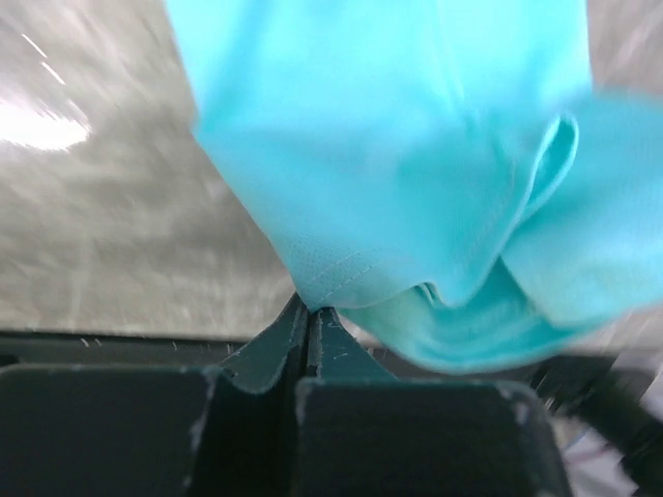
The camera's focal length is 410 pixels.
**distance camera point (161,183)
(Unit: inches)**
About 7.9in

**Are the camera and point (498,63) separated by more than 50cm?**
No

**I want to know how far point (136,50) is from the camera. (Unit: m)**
About 0.173m

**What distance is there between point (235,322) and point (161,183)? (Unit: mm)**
About 96mm

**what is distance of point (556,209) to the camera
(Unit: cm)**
About 15.4cm

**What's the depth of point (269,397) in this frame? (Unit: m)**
About 0.048m

